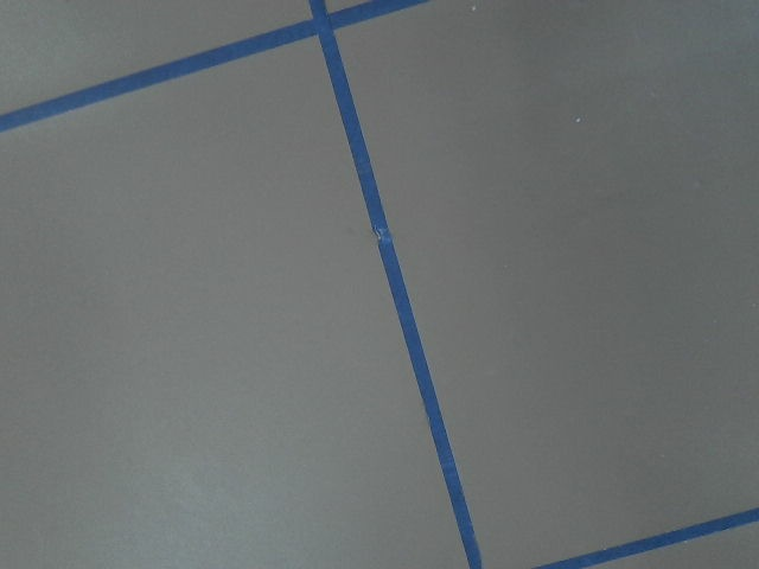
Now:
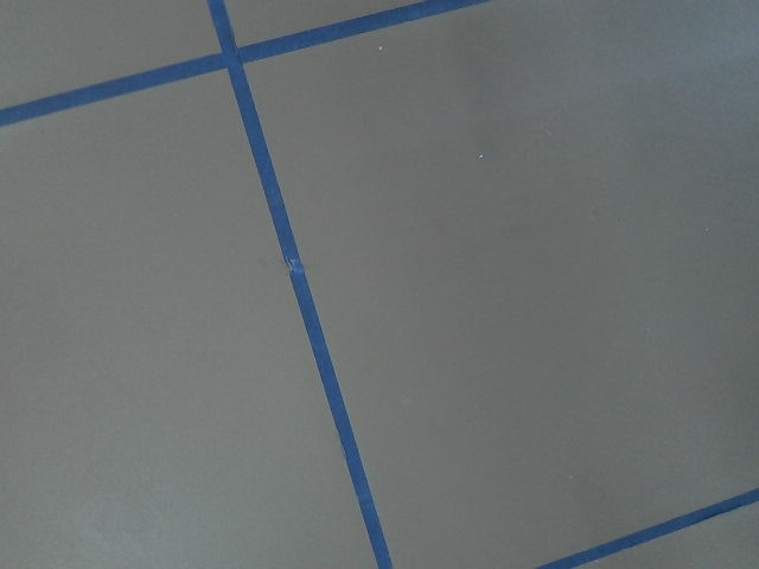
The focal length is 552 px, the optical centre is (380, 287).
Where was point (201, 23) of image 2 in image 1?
out of view
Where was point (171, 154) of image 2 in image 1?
[263, 124]
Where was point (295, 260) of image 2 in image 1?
[384, 229]
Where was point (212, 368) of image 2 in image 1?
[302, 334]
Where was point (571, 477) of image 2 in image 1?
[663, 456]
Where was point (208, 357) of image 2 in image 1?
[298, 324]
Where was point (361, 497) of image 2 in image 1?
[444, 465]
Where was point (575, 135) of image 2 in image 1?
[683, 96]
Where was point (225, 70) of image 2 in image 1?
[316, 37]
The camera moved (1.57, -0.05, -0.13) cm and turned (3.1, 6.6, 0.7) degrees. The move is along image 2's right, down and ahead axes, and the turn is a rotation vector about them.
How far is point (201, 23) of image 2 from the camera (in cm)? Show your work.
In image 1: out of view, so can't triangulate
Estimated depth ≈ 34.1 cm
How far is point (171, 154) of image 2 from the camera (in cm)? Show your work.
In image 1: (263, 124)
Lens distortion: small
Without the rotation = (263, 124) rotated by (-3.1, -6.6, -0.7) degrees = (195, 153)
Disparity in x = 195 - 171 = 24 px
Pixels from centre = 195 - 380 = -185 px
Depth = (focal length · move right - pixels from centre · move ahead) / disparity = (552 · 1.57 - (-185) · (-0.13)) / 24 = (866.64 - 24.05) / 24 = 842.59 / 24 = 35.1 cm
